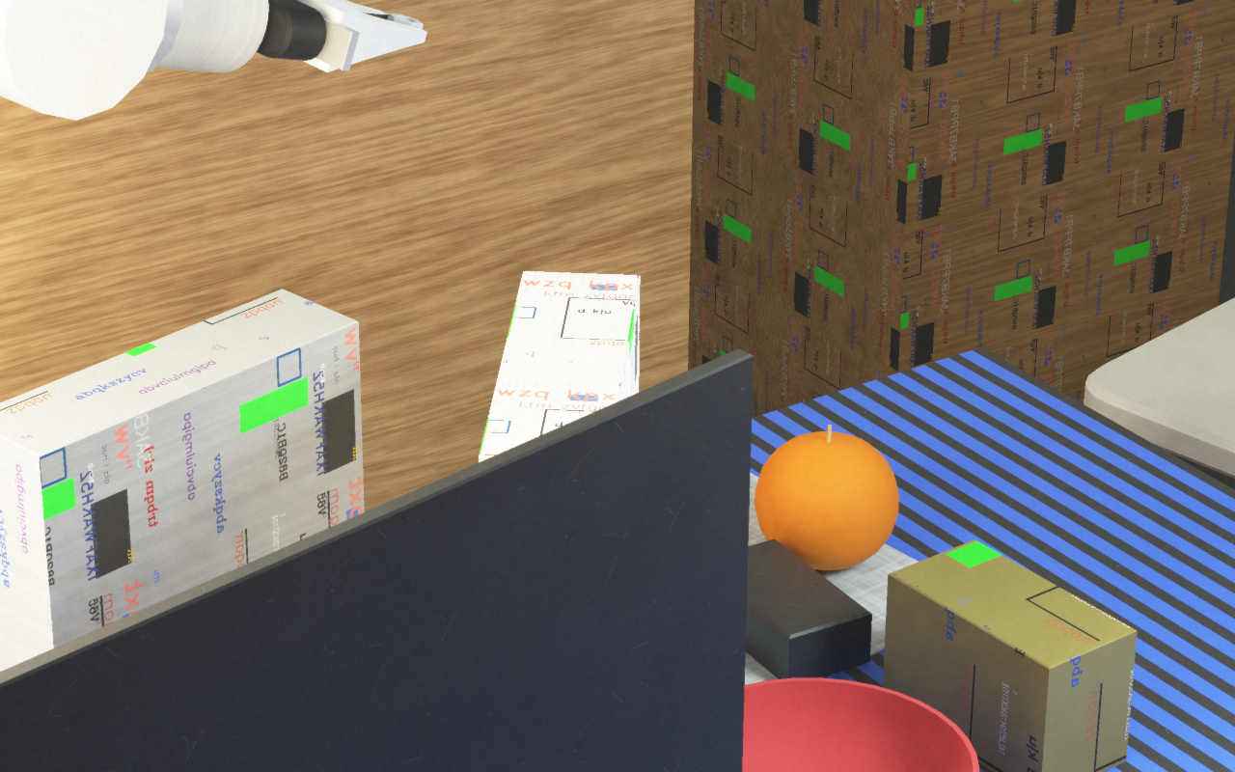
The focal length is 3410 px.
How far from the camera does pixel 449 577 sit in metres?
1.204

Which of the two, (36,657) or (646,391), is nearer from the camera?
(36,657)

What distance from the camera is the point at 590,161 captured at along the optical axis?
7.954 ft

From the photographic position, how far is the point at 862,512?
6.264 ft

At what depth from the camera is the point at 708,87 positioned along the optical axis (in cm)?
340.1

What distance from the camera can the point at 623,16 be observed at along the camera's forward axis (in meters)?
2.393

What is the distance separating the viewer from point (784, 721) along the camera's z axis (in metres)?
1.738

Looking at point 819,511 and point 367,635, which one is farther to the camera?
point 819,511

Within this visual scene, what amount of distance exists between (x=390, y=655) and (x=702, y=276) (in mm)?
2316

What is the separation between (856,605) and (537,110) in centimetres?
64.3

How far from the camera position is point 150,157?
7.266ft

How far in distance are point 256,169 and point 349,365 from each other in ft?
2.400

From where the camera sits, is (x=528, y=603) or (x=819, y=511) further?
(x=819, y=511)

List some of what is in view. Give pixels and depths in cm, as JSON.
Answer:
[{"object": "box", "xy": [1011, 661], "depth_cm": 172.5}]

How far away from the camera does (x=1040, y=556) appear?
197.0 centimetres

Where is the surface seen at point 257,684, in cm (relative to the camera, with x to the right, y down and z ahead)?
(-12.2, 10.1, 115.2)

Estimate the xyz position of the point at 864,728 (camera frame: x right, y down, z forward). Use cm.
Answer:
(12.5, 17.4, 173.4)

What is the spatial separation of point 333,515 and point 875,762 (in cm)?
32.9
